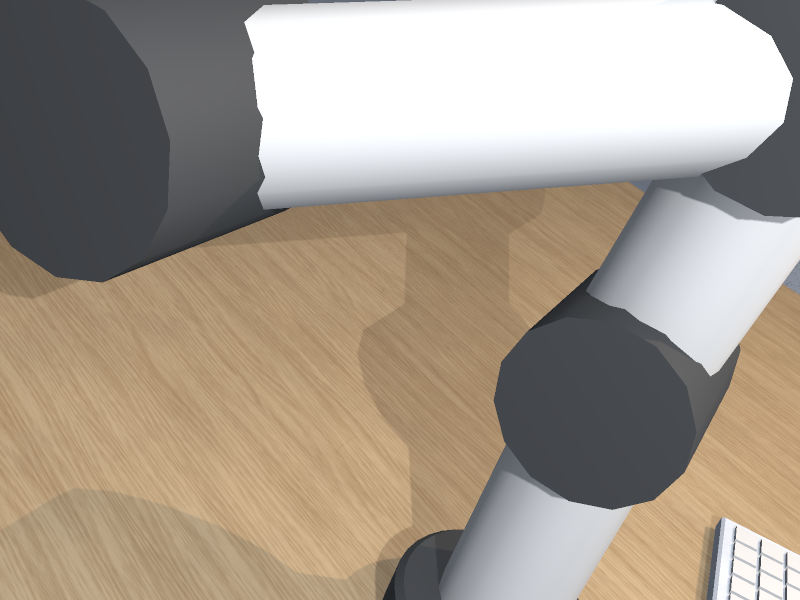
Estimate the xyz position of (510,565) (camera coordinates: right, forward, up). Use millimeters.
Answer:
(54, 470, -129)

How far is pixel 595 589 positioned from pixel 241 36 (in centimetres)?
44.6

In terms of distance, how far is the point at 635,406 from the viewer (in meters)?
0.397

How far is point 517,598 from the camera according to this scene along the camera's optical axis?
1.559 ft

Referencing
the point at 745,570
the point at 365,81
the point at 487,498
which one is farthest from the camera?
the point at 745,570

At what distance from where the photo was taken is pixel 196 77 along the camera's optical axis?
0.891 feet

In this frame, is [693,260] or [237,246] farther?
[237,246]

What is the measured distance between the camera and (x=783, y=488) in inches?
30.91

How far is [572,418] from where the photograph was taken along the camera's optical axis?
1.353 ft

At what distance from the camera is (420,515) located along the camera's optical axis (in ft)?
2.023

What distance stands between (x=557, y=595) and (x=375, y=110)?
282 millimetres

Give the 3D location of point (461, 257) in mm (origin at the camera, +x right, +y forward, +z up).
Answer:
(61, 954, 42)

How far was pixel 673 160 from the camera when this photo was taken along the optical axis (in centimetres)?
33.9

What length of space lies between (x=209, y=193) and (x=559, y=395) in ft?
0.633

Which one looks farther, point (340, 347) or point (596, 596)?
point (340, 347)

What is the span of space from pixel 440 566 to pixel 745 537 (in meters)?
0.266

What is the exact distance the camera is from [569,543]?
1.496 feet

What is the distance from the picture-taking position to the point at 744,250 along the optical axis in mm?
374

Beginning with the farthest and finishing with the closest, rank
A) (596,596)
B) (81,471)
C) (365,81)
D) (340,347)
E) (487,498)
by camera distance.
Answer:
(340,347) > (596,596) > (81,471) > (487,498) > (365,81)

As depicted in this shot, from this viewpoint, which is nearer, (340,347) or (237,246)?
(340,347)

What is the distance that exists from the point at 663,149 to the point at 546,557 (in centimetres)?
21.7

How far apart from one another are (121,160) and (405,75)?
0.092 metres

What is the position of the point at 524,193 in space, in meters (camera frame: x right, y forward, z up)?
(0.149, 1.158, 0.128)
